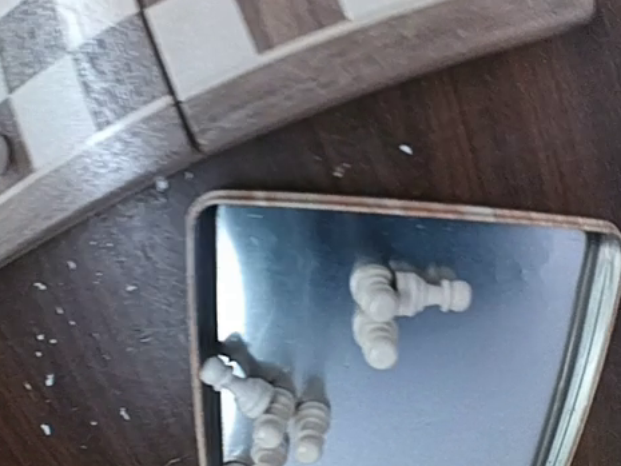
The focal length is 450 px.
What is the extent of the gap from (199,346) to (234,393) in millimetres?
22

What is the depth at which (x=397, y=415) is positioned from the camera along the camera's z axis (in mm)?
179

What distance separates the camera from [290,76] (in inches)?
5.13

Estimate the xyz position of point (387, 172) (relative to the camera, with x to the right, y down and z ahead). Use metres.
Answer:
(0.028, -0.022, 0.161)

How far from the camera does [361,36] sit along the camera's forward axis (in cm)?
12.7

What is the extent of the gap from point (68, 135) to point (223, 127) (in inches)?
2.17

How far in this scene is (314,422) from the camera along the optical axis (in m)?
0.17

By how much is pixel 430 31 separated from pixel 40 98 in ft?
0.43

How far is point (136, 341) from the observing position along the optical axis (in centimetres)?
17.8

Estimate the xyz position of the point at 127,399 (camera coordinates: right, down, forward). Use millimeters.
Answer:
(-83, 74, 184)

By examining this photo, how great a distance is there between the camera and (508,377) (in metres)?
0.17

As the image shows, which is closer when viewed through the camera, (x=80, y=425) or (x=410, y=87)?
(x=410, y=87)

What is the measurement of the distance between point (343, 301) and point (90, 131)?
10.9cm

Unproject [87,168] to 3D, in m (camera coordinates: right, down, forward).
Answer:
(-0.074, -0.022, 0.138)

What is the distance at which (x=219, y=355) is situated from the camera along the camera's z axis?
0.573 feet

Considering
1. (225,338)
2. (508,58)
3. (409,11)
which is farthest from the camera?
(225,338)

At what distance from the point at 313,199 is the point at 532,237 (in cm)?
8.6

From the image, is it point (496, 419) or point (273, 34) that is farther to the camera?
point (496, 419)

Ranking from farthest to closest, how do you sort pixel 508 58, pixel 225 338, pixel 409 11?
pixel 225 338
pixel 508 58
pixel 409 11

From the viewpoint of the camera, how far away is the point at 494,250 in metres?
0.16

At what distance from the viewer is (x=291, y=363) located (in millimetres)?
175

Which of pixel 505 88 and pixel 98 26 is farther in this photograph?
pixel 505 88

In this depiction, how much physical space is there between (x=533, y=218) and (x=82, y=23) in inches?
6.75
